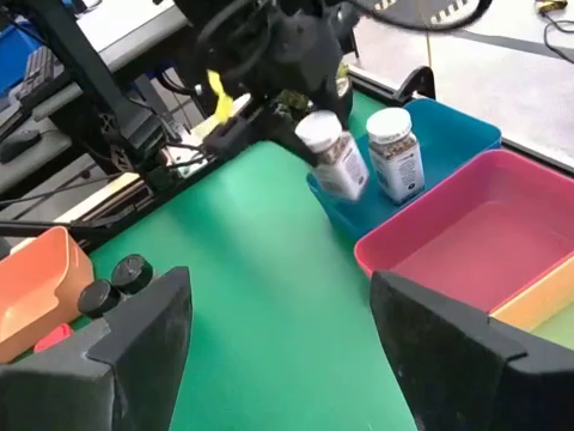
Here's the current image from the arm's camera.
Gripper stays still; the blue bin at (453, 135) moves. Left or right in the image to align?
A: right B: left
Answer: B
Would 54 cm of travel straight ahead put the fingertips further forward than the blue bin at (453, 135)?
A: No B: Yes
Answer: B
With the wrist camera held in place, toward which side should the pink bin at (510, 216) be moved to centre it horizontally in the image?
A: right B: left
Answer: B
